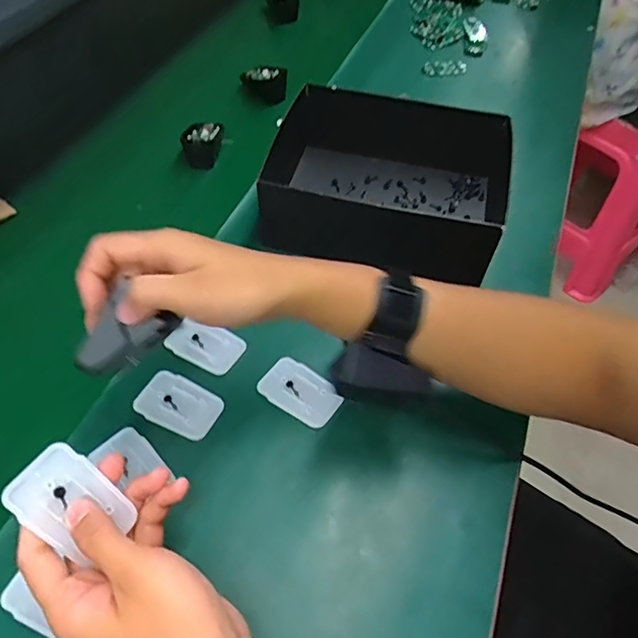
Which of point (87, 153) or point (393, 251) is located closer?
point (393, 251)

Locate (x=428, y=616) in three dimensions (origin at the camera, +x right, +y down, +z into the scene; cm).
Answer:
(7.6, 20.8, 37.0)

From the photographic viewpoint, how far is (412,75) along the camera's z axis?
0.80m

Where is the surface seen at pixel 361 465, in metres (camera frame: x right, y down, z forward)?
(0.034, 0.116, 0.418)

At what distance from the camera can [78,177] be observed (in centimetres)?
65.6

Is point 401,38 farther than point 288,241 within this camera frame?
Yes

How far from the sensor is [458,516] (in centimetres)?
40.4

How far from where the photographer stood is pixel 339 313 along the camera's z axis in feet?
1.18

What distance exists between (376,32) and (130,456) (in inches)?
31.43

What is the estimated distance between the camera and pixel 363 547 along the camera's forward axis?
15.27 inches

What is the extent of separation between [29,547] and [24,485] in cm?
3.4

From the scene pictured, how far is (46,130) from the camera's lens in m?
0.73

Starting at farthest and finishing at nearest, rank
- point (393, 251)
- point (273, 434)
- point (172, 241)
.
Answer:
point (393, 251), point (273, 434), point (172, 241)

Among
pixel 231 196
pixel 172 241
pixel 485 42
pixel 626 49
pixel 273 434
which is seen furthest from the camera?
pixel 626 49

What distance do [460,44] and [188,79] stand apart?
438 mm

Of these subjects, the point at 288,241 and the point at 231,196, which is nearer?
the point at 288,241

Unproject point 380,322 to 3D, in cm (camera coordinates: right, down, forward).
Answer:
(4.2, 0.2, 36.1)

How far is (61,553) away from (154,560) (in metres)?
0.06

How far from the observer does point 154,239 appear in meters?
0.34

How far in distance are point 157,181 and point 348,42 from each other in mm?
458

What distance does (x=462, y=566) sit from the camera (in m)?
0.39

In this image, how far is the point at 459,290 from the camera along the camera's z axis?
1.272ft

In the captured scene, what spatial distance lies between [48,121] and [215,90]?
0.781 feet
